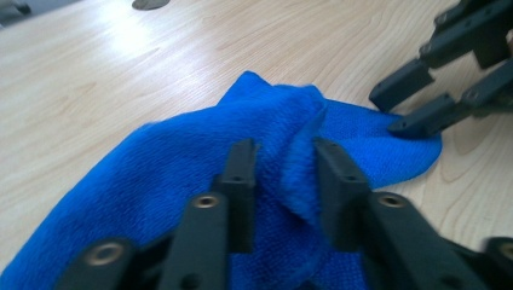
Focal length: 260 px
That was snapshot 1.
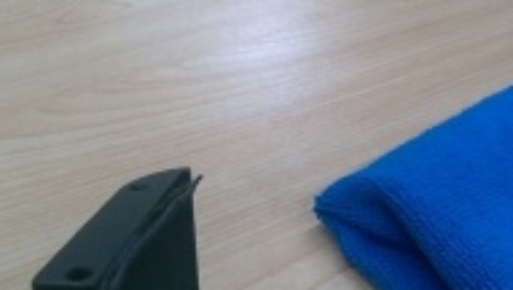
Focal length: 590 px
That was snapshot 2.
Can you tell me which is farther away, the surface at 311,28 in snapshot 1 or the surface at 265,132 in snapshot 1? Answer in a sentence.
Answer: For the surface at 311,28 in snapshot 1 versus the surface at 265,132 in snapshot 1, the deeper object is the surface at 311,28 in snapshot 1.
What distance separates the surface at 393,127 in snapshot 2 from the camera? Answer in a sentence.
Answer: The surface at 393,127 in snapshot 2 is at a depth of 21.9 centimeters.
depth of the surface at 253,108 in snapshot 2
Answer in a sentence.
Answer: The distance between the camera and the surface at 253,108 in snapshot 2 comes out to 22.5 centimeters.
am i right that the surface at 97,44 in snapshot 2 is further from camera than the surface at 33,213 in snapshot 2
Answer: Yes.
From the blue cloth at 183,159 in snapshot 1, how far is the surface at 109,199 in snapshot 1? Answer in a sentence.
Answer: The straight-line distance between the blue cloth at 183,159 in snapshot 1 and the surface at 109,199 in snapshot 1 is 3.6 centimeters.
